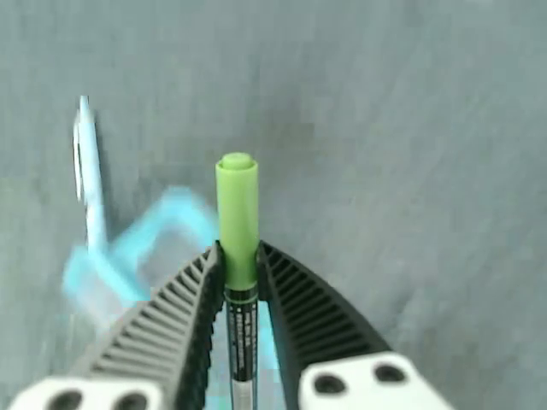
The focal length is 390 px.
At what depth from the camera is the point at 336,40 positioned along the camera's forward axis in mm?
311

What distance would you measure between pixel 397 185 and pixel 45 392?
294 mm

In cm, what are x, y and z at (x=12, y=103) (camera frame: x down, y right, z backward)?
(-7.2, -17.3, -26.0)

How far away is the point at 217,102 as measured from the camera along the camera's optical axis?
28.9 centimetres

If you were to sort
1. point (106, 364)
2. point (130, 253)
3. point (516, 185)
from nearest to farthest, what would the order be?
point (106, 364) < point (130, 253) < point (516, 185)

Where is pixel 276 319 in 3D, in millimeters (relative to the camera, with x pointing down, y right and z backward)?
(29, 2, -101)

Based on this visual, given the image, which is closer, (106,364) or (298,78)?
(106,364)

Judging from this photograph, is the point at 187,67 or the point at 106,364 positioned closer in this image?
the point at 106,364

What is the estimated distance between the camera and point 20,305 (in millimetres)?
254

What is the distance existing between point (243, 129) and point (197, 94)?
0.138 feet

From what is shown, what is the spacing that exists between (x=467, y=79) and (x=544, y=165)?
108mm

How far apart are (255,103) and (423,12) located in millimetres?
167

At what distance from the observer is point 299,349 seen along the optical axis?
0.288ft

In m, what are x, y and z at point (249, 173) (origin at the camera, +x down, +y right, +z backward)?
(-0.011, -0.006, -0.118)

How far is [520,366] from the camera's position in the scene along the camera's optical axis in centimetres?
33.5

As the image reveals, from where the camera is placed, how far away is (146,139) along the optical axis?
0.910 ft

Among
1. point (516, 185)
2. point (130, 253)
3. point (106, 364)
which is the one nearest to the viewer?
point (106, 364)

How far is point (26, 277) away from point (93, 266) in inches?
1.64

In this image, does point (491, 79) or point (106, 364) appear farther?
point (491, 79)

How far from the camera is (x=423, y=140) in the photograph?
1.068 ft

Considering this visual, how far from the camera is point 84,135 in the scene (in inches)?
10.57

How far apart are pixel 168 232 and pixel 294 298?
0.618 ft

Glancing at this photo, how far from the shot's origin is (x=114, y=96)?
10.79 inches
